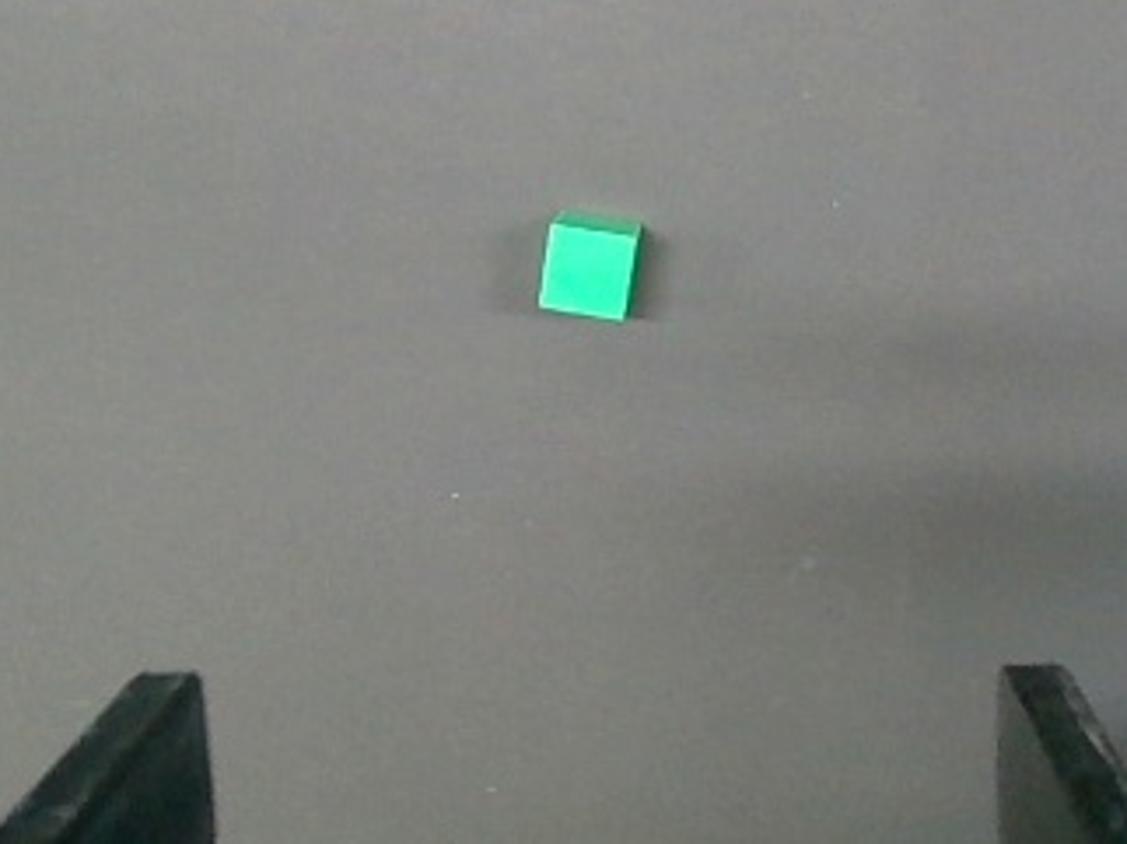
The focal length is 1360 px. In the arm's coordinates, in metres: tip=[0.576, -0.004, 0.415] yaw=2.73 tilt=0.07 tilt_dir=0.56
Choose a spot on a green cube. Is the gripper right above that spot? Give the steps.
Green cube: pixel (593, 250)
Where the gripper would land: (711, 244)
Gap right in the image ≈ -0.047 m
Gap up in the image ≈ 0.003 m
Image right, in the arm's axes = (cos(yaw), sin(yaw)) = (cos(2.73), sin(2.73)) = (-0.916, 0.400)
Image up, in the arm's axes = (-sin(yaw), cos(yaw)) = (-0.400, -0.916)
Move = gap right × image right + gap up × image up = -0.047 × (-0.916, 0.400) + 0.003 × (-0.400, -0.916) = (0.042, -0.022) m
New position = tip + move = (0.576, -0.004) + (0.042, -0.022) = (0.618, -0.026) m
Length of the move = √(0.042² + (-0.022)²) = 0.047 m
Lined up (within 0.02 m)? 0.047 ≥ 0.02, so no
